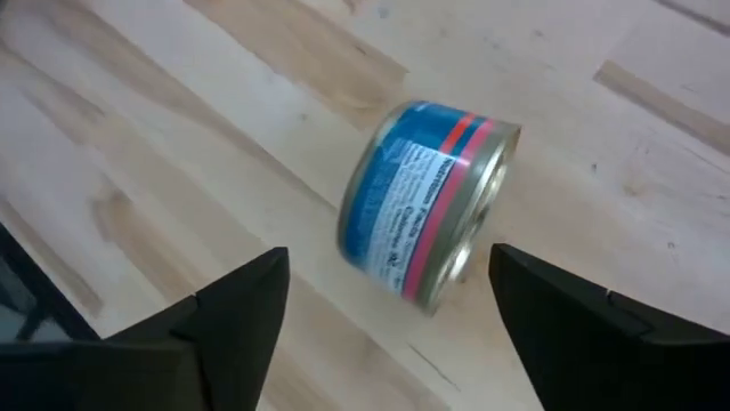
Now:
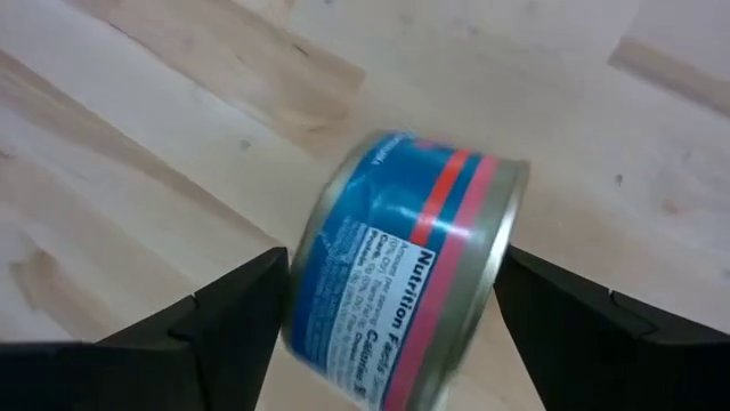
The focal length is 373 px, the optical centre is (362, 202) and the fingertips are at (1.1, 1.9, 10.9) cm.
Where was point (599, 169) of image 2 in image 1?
[580, 157]
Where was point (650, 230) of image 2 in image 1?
[615, 207]
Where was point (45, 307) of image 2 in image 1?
[116, 241]
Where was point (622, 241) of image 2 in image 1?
[593, 214]
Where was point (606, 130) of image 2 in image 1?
[587, 129]
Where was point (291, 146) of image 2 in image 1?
[341, 120]
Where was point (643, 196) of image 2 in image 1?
[612, 181]
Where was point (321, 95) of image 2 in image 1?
[370, 84]
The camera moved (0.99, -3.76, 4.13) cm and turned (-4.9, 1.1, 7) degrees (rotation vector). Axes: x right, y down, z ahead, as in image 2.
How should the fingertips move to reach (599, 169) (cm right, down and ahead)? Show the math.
In image 1: (580, 157)
Lens distortion: small
Corrected for the turn = (580, 157) rotated by (4.9, -1.1, -7) degrees = (565, 99)
Shift in y = 99 - 169 = -70 px
Pixels from centre = 99 - 202 = -103 px
Depth = (focal length × move down - pixels from centre × move ahead) / shift = (373 × (-3.76) - (-103) × 4.13) / (-70) = (-1402.48 - (-425.39)) / (-70) = -977.09 / (-70) = 14.0 cm
Right of the camera = (x - centre x) × depth / focal length = (599 - 362) × 14.0 / 373 = 8.9 cm
Down from the camera = (y - centre y) × depth / focal length = (169 - 202) × 14.0 / 373 = -1.2 cm
From the fingertips = (right, down, depth) - fingertips = (8.9, -1.2, 14.0) - (1.1, 1.9, 10.9) = (7.8, -3.1, 3.1) cm
Is that point where the fingertips would close? no
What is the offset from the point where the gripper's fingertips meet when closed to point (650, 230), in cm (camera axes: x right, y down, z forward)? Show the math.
In image 1: (615, 207)
Lens distortion: small
Corrected for the turn = (615, 207) rotated by (4.9, -1.1, -7) degrees = (603, 145)
Shift in y = 145 - 230 = -85 px
Pixels from centre = 145 - 202 = -57 px
Depth = (focal length × move down - pixels from centre × move ahead) / shift = (373 × (-3.76) - (-57) × 4.13) / (-85) = (-1402.48 - (-235.41)) / (-85) = -1167.07 / (-85) = 13.7 cm
Right of the camera ≈ 10.8 cm
Down from the camera ≈ 1.0 cm
From the fingertips = (right, down, depth) - fingertips = (10.8, 1.0, 13.7) - (1.1, 1.9, 10.9) = (9.7, -0.9, 2.8) cm
Is that point where the fingertips would close? no
